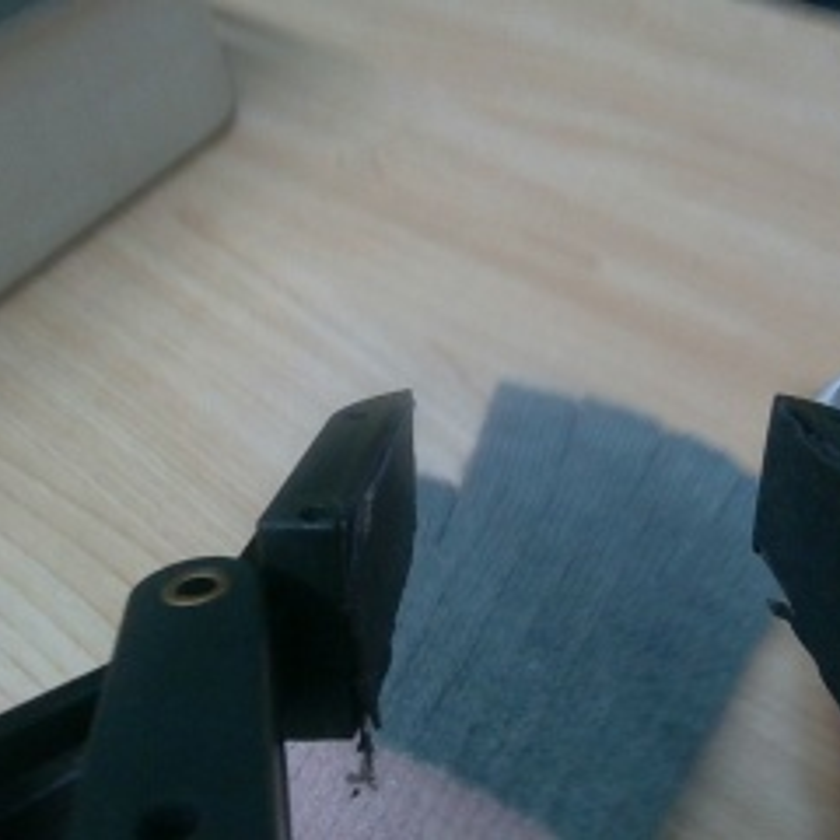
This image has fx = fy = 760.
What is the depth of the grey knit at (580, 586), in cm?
19.1
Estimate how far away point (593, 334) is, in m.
0.239
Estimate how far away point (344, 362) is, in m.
0.235
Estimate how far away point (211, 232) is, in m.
0.269
